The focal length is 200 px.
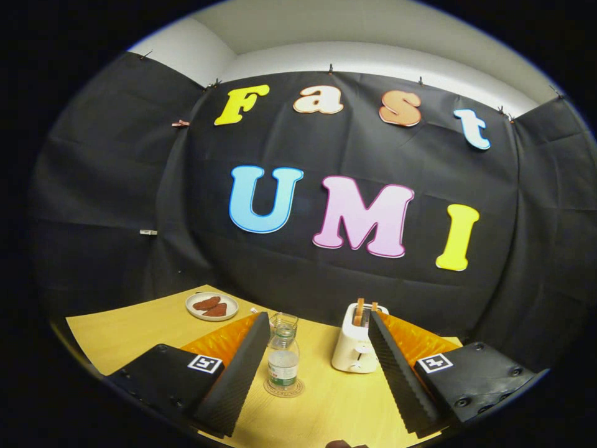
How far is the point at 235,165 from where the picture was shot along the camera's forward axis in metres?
0.89

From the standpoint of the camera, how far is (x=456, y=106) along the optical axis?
0.61m

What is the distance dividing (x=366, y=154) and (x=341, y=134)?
15.0 centimetres

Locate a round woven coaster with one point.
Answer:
[284, 389]

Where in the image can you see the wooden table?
[130,329]

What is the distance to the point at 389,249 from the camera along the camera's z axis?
66.9cm

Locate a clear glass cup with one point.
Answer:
(284, 322)

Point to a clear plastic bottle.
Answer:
(283,359)

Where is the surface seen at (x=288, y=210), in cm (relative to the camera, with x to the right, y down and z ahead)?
(-3.8, -6.0, 78.9)

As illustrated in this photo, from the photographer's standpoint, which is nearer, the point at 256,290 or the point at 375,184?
the point at 375,184

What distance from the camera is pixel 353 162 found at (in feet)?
2.42

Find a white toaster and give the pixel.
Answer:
(356,346)

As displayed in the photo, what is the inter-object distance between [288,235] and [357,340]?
1.683 feet

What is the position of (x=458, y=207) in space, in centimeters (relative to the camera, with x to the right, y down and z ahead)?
(61.3, -8.3, 61.3)

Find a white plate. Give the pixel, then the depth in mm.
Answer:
(212, 305), 648 mm

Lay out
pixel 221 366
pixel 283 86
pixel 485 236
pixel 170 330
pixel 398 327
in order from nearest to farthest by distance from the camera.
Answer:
pixel 221 366, pixel 398 327, pixel 170 330, pixel 485 236, pixel 283 86

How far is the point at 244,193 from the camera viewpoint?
33.67 inches

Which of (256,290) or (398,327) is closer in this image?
(398,327)

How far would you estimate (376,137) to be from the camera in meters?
0.72

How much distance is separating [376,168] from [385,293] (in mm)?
543

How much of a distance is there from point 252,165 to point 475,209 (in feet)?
3.21

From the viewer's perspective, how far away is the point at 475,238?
1.909 ft

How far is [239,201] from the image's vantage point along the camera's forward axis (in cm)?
85.9
